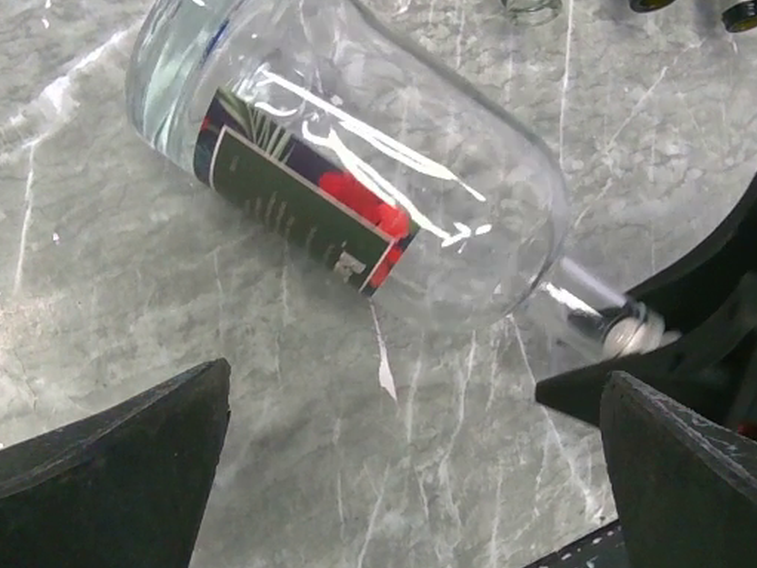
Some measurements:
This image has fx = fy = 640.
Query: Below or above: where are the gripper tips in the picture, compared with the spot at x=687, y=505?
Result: above
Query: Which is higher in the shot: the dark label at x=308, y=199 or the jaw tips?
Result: the dark label at x=308, y=199
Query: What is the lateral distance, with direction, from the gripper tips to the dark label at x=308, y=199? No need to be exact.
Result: left: 4 cm
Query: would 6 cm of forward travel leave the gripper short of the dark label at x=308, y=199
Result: yep
